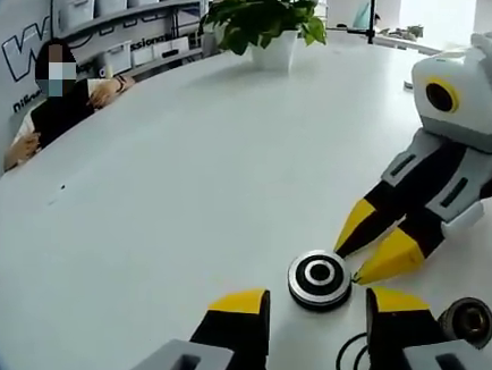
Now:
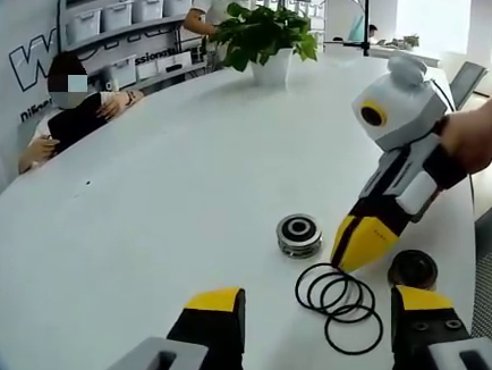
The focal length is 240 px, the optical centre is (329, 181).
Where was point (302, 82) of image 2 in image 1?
[307, 68]
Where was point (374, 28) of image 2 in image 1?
[377, 17]
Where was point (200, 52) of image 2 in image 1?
[197, 37]
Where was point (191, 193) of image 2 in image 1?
[174, 207]
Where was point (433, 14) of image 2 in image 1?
[438, 5]
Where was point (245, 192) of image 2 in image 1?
[242, 208]
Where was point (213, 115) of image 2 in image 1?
[206, 103]
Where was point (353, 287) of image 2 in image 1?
hidden
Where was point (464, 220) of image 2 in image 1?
out of view
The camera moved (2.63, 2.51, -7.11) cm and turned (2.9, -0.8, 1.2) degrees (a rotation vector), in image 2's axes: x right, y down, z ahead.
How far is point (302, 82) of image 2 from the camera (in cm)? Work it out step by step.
Same point in image 1: (307, 68)
Lens distortion: too large to triangulate
Depth by eye ≈ 80.8 cm
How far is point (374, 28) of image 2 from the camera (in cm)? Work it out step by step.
Same point in image 1: (377, 17)
Lens distortion: too large to triangulate
Depth by eye ≈ 435.1 cm
